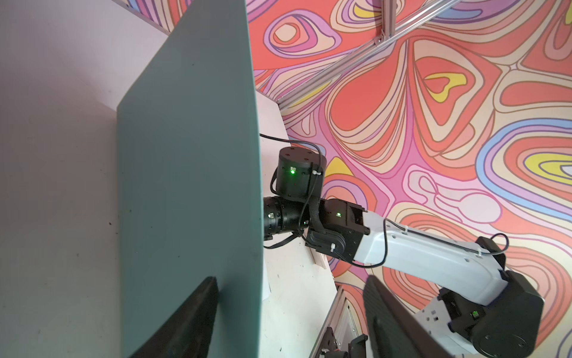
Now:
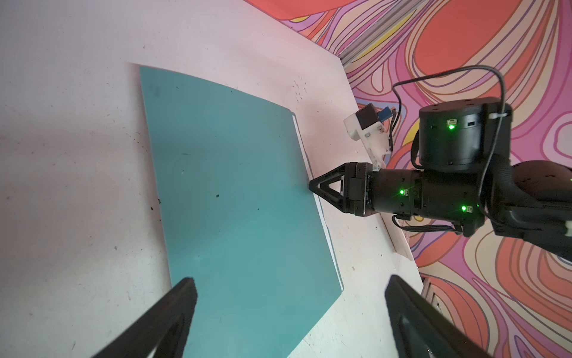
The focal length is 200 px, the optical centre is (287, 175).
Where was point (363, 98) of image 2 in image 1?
[295, 137]
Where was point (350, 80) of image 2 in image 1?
[285, 121]
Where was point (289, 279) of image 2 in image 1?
hidden
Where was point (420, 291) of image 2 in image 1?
[334, 296]
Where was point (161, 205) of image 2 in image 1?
[118, 220]
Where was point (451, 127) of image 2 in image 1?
moved
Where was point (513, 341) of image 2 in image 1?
hidden
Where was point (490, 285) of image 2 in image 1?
hidden
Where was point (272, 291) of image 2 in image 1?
hidden
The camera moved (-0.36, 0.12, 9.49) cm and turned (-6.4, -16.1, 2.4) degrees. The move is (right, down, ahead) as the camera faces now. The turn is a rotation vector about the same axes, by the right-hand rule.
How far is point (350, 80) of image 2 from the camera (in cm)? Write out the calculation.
Same point in image 1: (285, 121)
Lens distortion: small, but non-square pixels can throw off triangulation
Depth by eye ~ 72.1 cm
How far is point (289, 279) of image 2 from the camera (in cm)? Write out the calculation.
Same point in image 1: hidden, so can't triangulate
Depth by eye ~ 26.3 cm
